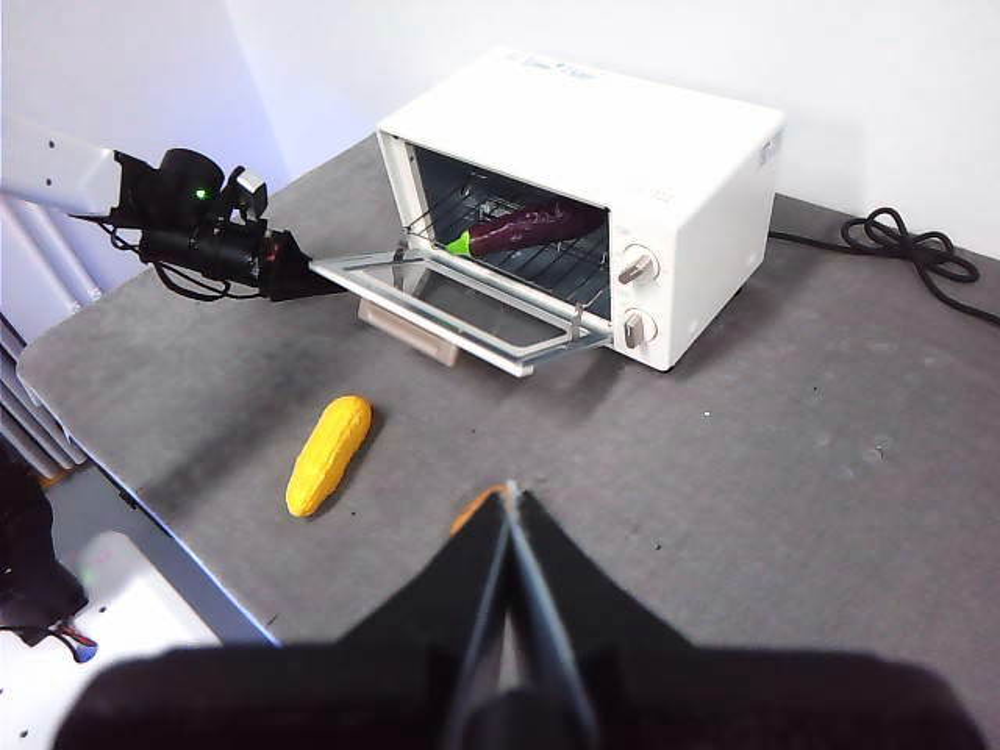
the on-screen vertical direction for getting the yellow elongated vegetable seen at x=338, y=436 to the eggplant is up
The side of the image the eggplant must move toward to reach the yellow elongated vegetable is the left.
